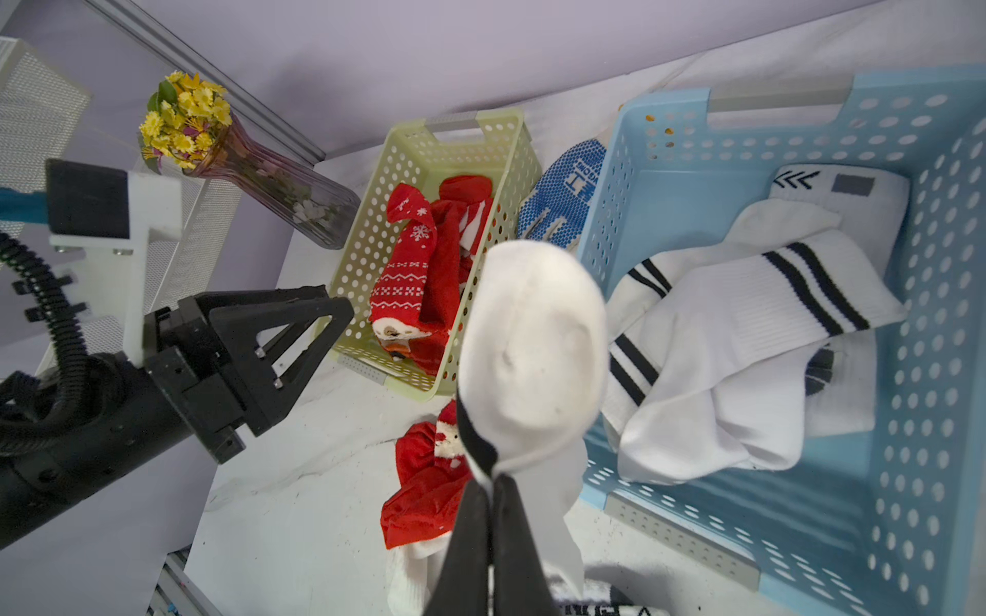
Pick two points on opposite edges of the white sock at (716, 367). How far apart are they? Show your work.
Real size ~ 21.3 cm
Edge pixels: (619, 456), (853, 243)
Apparent size = sqrt((853 - 619)**2 + (456 - 243)**2) = 316 px
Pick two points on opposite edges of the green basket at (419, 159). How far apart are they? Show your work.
Real size ~ 29.3 cm
Edge pixels: (374, 379), (481, 111)
Apparent size = sqrt((481 - 374)**2 + (379 - 111)**2) = 289 px
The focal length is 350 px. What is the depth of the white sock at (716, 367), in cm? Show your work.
Depth = focal length * real size / apparent size = 350 * 21.3 / 316 = 23.6 cm
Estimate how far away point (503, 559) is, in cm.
6.6
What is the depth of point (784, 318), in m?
0.230
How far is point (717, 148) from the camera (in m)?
0.299
